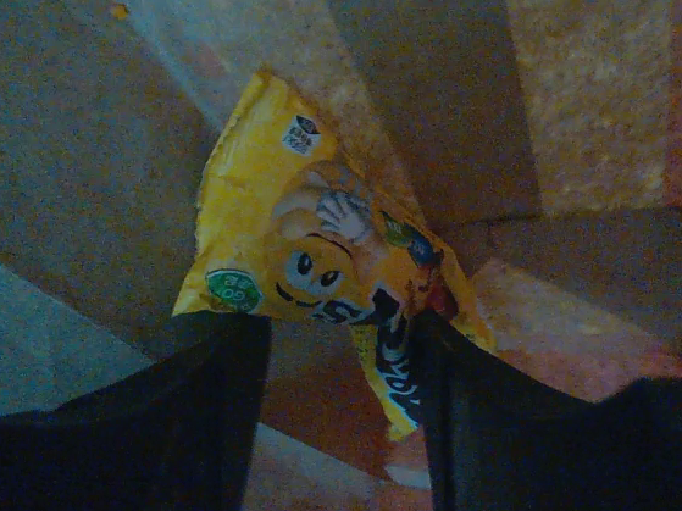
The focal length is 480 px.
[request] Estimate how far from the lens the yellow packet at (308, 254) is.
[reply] 4.4 in.
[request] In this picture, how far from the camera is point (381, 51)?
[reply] 4.3 in.
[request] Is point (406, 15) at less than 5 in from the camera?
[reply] Yes.
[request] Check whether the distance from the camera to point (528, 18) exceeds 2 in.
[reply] Yes.
